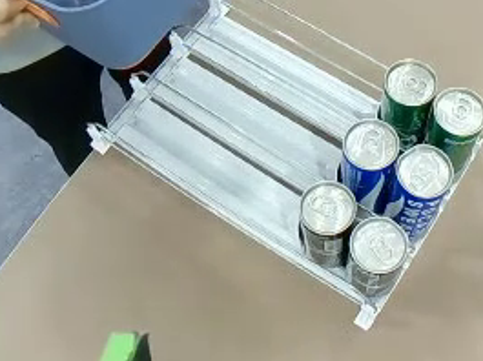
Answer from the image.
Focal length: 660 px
Of the two sideways gaps around the blue-and-white can @ <421, 186>, is the gap to the left border the larger one?
yes

Reading the image from left to right, which do you come to first, the blue-and-white can @ <421, 186> or the black-and-silver can @ <328, 214>?
the black-and-silver can

